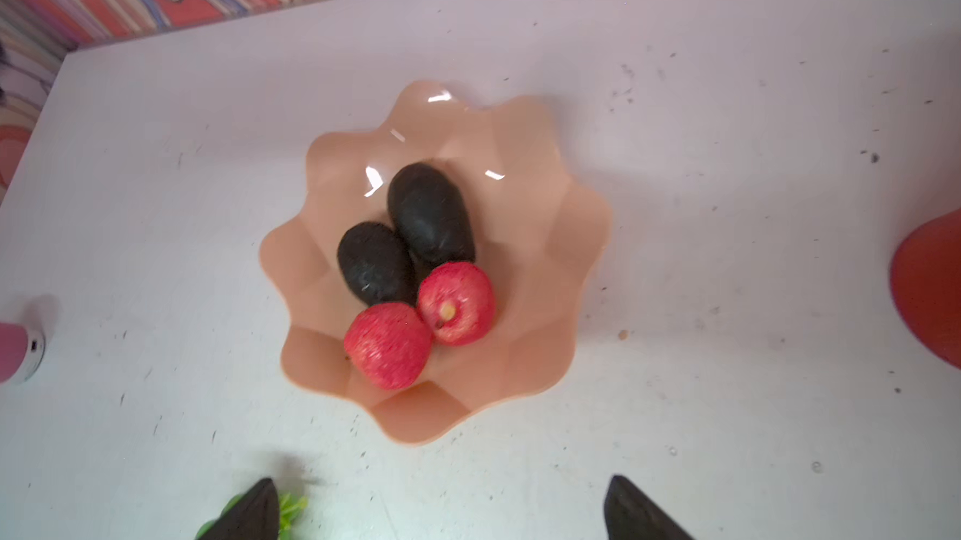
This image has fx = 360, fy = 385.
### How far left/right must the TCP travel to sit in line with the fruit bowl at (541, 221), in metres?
Right 0.082 metres.

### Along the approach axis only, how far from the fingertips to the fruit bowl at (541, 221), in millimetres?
~206 millimetres.

